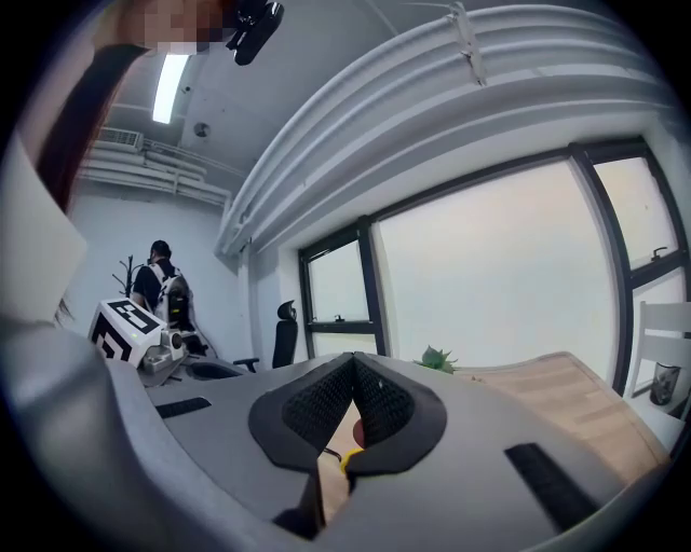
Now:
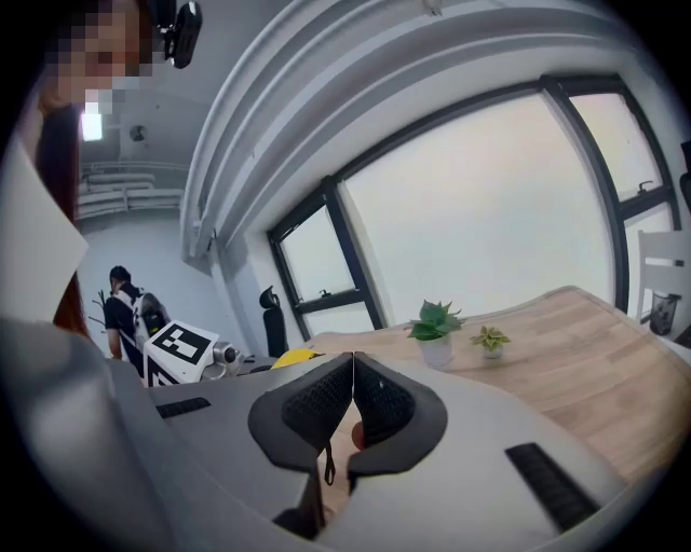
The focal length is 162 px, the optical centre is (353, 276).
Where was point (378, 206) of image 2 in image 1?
[404, 251]
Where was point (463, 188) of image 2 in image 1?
[483, 248]
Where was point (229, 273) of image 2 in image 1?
[254, 277]
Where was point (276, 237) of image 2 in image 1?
[306, 257]
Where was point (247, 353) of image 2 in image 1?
[250, 355]
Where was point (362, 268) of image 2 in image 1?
[379, 304]
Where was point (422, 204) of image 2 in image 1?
[444, 256]
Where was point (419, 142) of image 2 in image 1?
[450, 200]
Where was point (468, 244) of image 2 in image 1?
[479, 299]
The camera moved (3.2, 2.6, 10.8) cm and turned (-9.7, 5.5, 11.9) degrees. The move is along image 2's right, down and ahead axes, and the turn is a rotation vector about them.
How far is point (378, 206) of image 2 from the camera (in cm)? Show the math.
Match in image 1: (404, 251)
Lens distortion: small
With the camera's turn undone = (404, 251) rotated by (9.7, -5.5, -11.9) degrees = (380, 214)
Parallax in y = 214 - 206 = 8 px, too small to triangulate
Depth ≈ 102.7 cm
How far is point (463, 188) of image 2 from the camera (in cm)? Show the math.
Match in image 1: (483, 248)
Lens distortion: too large to triangulate
Depth ≈ 73.9 cm
